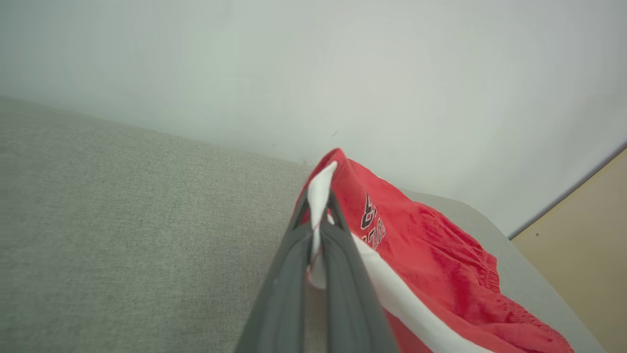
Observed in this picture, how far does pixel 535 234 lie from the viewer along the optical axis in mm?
1182

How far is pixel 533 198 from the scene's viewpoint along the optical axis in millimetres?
998

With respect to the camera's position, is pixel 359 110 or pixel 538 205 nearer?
pixel 359 110

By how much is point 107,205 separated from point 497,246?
58.2 centimetres

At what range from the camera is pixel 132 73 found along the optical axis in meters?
0.365

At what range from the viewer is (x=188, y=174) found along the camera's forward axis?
0.788 ft

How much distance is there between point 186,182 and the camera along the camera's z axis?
9.01 inches

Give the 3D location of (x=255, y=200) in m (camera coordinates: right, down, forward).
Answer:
(-0.058, 0.032, 0.248)

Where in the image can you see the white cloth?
(317,196)

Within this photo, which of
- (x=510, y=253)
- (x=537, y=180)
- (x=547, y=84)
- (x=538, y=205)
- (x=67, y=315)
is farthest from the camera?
(x=538, y=205)

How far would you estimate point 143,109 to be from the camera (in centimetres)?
40.2

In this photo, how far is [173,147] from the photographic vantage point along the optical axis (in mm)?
268

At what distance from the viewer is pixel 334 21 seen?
0.388m

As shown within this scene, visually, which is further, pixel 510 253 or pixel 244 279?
pixel 510 253

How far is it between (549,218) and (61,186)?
5.640 ft

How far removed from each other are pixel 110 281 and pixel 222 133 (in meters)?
0.359

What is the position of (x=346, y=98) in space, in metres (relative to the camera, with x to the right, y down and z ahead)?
(0.072, -0.144, 0.481)

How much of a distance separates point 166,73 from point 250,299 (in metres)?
0.376
